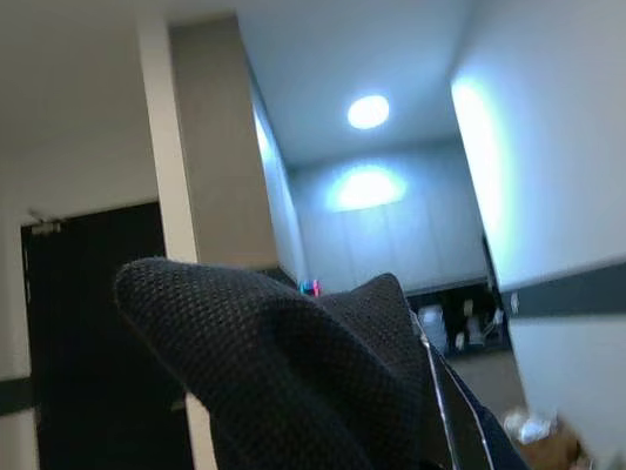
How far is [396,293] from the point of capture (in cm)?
9.2

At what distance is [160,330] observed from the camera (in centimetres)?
6.6

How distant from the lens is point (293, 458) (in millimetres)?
61

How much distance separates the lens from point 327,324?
66 millimetres

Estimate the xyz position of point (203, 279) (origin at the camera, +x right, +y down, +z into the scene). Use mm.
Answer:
(-16, 6, 70)

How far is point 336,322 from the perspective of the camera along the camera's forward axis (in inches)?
2.66

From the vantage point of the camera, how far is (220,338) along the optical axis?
6.2 cm

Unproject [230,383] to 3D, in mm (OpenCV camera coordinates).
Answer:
(-10, 19, 61)

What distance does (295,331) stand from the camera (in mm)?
64

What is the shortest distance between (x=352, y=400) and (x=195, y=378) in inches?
0.84

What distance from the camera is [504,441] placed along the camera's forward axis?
0.078m

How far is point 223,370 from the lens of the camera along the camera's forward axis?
0.202 ft

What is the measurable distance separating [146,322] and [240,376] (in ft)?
0.054

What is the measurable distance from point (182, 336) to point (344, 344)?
0.022 meters

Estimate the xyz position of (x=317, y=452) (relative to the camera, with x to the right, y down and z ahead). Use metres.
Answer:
(0.001, 0.028, 0.060)
